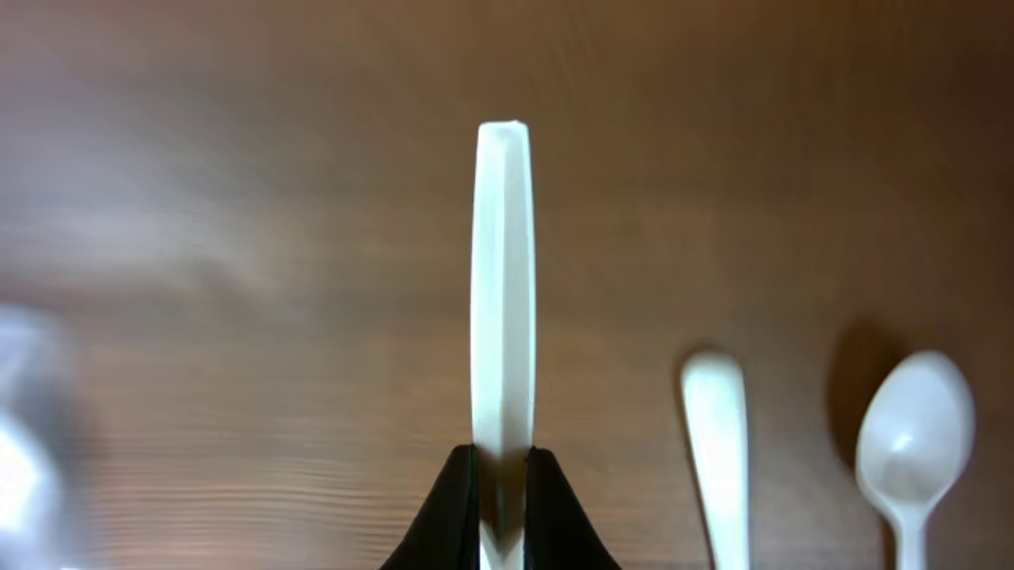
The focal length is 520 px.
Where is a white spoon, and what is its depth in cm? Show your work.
Position in the image: (713, 374)
Edge pixels: (694, 465), (746, 458)
Size in the image = √((746 − 694)² + (465 − 458)²) = 52 px
True size ≈ 2.0 cm
Distance = focal length × true size ÷ size in the image = 520 × 2.0 ÷ 52 = 20.0 cm
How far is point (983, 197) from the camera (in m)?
0.191
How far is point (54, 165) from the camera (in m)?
0.204
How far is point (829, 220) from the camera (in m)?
0.194
